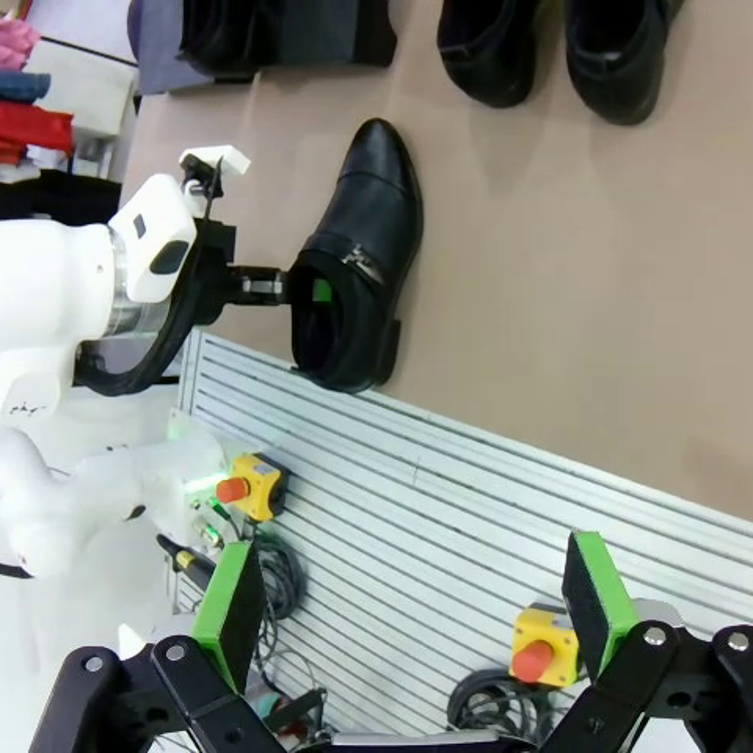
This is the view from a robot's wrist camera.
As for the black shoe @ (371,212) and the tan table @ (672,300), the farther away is the black shoe.
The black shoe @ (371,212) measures 10 cm across.
